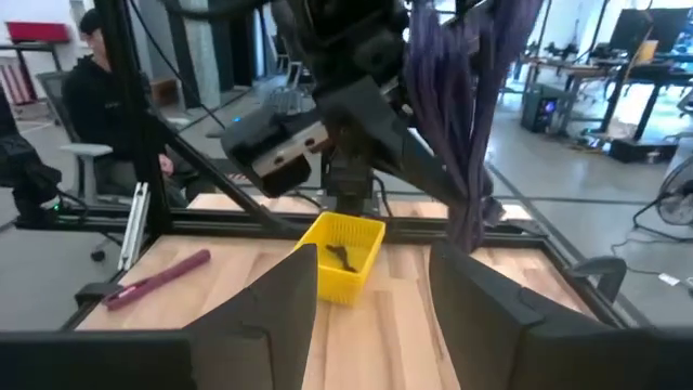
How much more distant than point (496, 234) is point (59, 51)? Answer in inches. 137.3 in more distance.
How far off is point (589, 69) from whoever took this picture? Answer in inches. Estimated at 155.9 in.
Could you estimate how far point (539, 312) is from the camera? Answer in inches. It's about 2.5 in away.
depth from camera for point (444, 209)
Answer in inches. 30.9 in.
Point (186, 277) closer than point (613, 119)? yes
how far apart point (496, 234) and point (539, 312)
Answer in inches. About 26.2 in.
